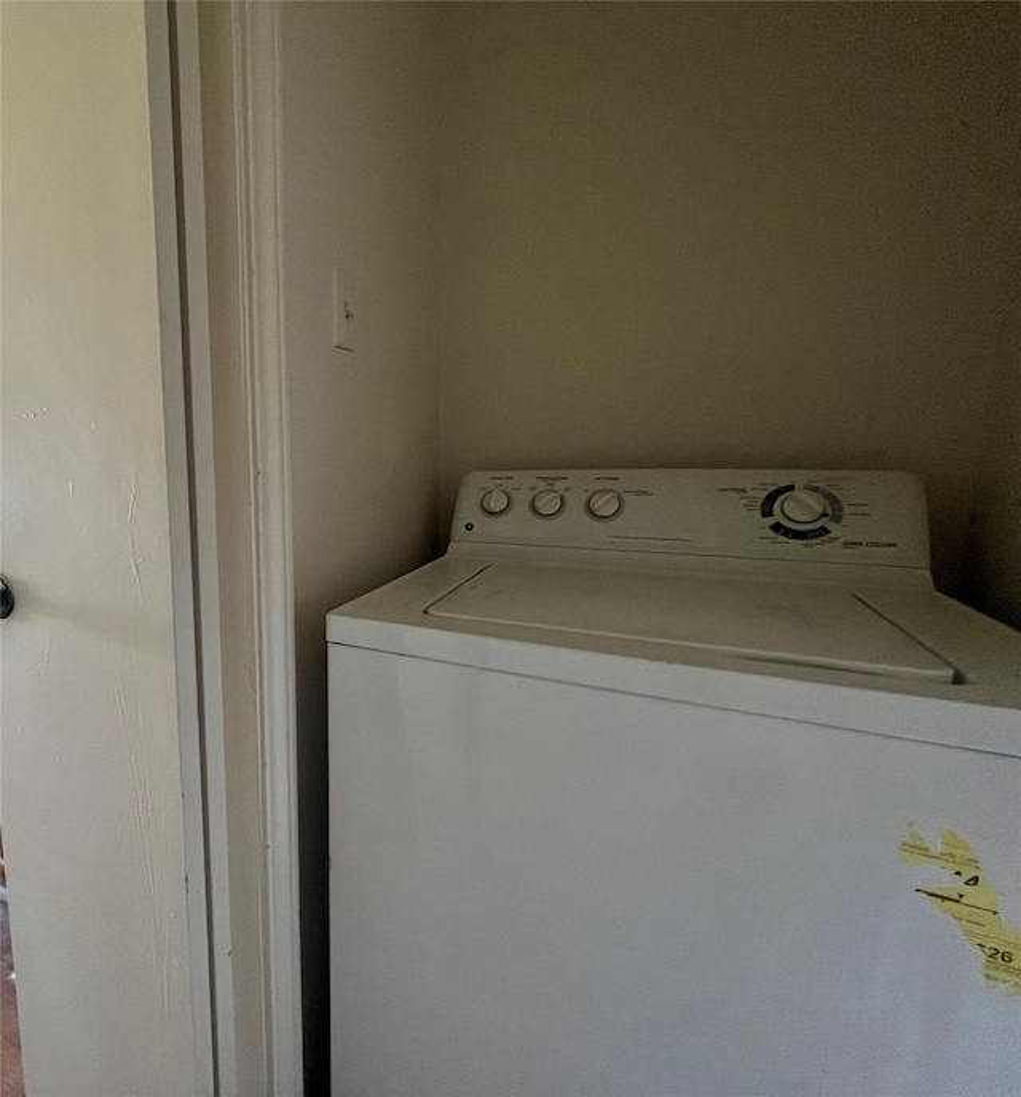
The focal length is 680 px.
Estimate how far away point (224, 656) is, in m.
0.715
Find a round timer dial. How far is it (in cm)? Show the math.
Location: (801, 511)
Endpoints: (760, 509), (843, 512)
Apparent size = sqrt((843 - 760)^2 + (512 - 509)^2) = 83 px
True size ≈ 11.0 cm
Depth = focal length * true size / apparent size = 680 * 11.0 / 83 = 90.1 cm
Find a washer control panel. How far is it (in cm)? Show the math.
Location: (704, 514)
Endpoints: (458, 504), (927, 523)
Apparent size = sqrt((927 - 458)^2 + (523 - 504)^2) = 469 px
True size ≈ 64.9 cm
Depth = focal length * true size / apparent size = 680 * 64.9 / 469 = 94.1 cm
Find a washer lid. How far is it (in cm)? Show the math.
Location: (699, 617)
Endpoints: (441, 598), (953, 670)
Apparent size = sqrt((953 - 441)^2 + (670 - 598)^2) = 517 px
True size ≈ 55.5 cm
Depth = focal length * true size / apparent size = 680 * 55.5 / 517 = 73.0 cm
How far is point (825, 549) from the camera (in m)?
0.875
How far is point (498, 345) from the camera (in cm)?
117.7
